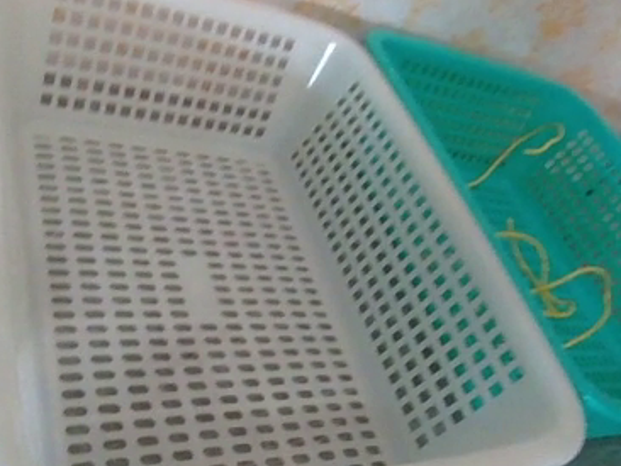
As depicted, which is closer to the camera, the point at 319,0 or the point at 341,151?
the point at 341,151

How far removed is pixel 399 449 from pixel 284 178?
8.85 inches

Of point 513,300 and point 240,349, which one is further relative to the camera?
point 240,349

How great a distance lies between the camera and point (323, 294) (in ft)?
1.453

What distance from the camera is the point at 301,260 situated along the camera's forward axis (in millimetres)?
457

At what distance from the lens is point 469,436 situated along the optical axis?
0.347 m

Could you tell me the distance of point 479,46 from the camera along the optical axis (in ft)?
1.980

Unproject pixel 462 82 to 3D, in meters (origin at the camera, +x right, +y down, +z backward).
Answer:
(0.133, -0.132, -0.588)

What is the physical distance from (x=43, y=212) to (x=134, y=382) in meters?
0.121

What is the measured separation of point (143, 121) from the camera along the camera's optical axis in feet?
1.547

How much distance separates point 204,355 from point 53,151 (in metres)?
0.170

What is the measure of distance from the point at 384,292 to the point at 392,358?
0.042 metres

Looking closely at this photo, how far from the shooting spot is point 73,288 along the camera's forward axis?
1.183 ft

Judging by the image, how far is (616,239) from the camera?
0.580m

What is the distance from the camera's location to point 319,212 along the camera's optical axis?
477 millimetres

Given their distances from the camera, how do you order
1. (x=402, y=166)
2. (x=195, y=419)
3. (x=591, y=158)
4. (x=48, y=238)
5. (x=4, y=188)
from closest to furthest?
(x=4, y=188), (x=195, y=419), (x=48, y=238), (x=402, y=166), (x=591, y=158)

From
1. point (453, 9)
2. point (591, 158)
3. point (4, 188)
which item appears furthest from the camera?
point (591, 158)

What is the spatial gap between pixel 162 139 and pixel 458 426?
0.925 feet

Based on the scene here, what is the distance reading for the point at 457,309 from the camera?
0.377 metres

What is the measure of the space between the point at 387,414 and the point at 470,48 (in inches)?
14.19

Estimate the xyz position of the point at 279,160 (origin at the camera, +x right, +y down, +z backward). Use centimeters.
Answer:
(-2.4, -5.6, -52.1)

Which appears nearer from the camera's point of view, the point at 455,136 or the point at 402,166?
the point at 402,166

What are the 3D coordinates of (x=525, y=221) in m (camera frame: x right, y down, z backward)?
(0.206, -0.011, -0.639)
